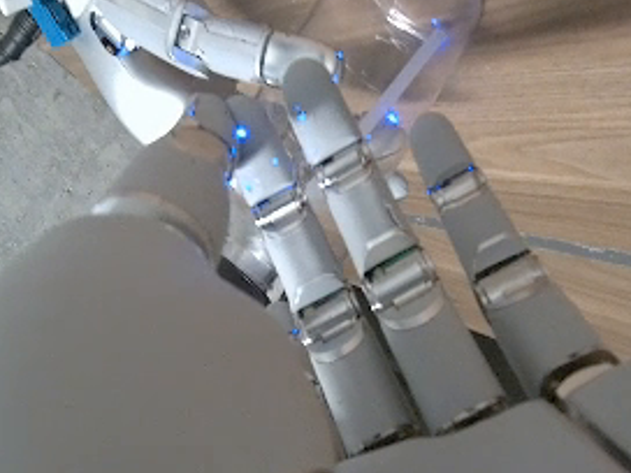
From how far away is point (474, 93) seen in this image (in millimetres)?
313

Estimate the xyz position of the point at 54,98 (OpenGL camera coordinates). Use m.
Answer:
(-0.368, 0.173, -0.764)

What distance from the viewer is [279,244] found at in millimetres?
127

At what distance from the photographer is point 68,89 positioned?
2.541 ft

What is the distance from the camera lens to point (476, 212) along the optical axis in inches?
4.78

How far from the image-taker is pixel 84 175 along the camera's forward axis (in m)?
0.797

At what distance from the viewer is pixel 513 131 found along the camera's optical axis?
0.319m

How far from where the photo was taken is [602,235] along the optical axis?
1.145 ft

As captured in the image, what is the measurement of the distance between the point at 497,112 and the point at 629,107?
0.073 meters

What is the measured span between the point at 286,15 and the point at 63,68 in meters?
0.528

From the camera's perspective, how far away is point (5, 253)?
0.745 m

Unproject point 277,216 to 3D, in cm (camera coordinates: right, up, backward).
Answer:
(-0.9, 0.4, -12.8)

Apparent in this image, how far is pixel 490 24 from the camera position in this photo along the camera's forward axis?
267 millimetres

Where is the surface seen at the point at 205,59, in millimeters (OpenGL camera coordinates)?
(-46, 66, -228)
